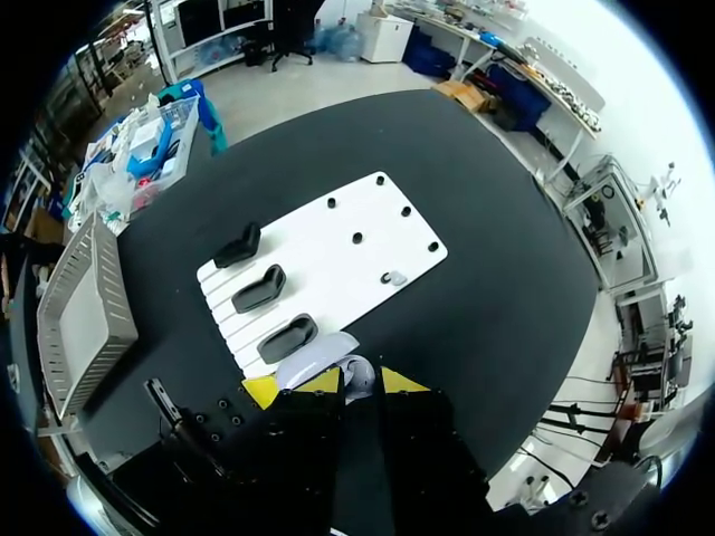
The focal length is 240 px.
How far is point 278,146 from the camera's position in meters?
0.329

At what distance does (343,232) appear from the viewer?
11.50 inches

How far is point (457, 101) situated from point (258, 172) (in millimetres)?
2014

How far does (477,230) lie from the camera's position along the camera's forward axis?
13.27 inches

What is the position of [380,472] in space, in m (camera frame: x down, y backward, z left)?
(0.244, -0.224, -0.023)

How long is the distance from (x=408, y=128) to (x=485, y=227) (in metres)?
0.238

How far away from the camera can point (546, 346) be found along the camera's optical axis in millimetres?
305

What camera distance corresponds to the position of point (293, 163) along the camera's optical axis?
32.2 cm

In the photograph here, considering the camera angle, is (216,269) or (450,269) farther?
(450,269)

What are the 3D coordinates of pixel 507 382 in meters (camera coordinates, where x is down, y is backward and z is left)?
(0.152, -0.279, -0.217)

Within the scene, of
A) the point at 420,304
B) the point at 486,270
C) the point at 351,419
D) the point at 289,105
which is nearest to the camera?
the point at 351,419

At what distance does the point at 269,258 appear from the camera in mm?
270

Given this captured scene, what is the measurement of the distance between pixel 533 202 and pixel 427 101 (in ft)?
1.120

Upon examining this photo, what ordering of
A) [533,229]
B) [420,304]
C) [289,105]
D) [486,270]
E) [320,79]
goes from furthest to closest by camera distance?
[320,79], [289,105], [533,229], [486,270], [420,304]

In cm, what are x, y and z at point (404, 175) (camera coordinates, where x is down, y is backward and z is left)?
(-16.6, -34.3, -6.7)

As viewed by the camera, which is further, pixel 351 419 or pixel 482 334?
pixel 482 334

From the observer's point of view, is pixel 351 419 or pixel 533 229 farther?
pixel 533 229

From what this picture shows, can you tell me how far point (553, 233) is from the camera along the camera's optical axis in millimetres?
377

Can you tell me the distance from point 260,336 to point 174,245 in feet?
0.648

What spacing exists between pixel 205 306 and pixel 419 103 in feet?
1.903

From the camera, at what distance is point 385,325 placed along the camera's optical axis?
277mm

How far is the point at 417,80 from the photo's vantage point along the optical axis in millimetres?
1747

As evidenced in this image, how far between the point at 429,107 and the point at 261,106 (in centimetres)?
166.0
